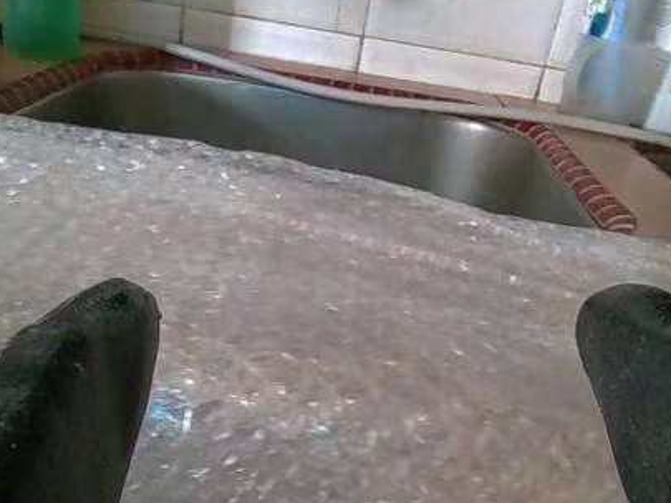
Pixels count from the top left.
From where this photo was taken, how far away is the surface at (499,502)?

approximately 17.9 centimetres

Is the surface at (32,333) set back farther from the camera than the surface at (347,445)?

no

I need to know which is nearer the camera, the surface at (464,19) or the surface at (184,498).

the surface at (184,498)

Estimate the distance from the camera to the surface at (340,249).

approximately 25.3 centimetres

Give me the range from the camera to the surface at (212,366).

approximately 18.6 centimetres

